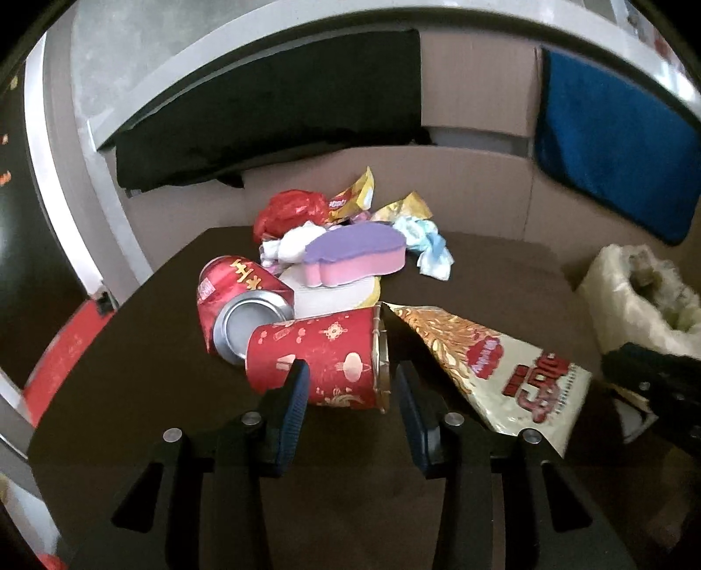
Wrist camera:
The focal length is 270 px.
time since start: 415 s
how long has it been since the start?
415 seconds
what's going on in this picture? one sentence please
a robot gripper is reaching toward a dark table with a red can, a red paper cup, a snack bag, a purple and pink sponge and some crumpled wrappers on it.
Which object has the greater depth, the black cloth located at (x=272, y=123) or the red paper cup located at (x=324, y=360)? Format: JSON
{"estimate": "black cloth"}
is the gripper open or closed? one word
open
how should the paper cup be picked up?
gently, so it doesn't get crushed
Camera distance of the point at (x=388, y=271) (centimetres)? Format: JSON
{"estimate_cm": 26.6}
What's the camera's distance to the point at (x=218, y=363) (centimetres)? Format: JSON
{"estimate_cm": 21.0}
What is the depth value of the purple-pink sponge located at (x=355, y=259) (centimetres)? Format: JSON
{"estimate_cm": 24.3}
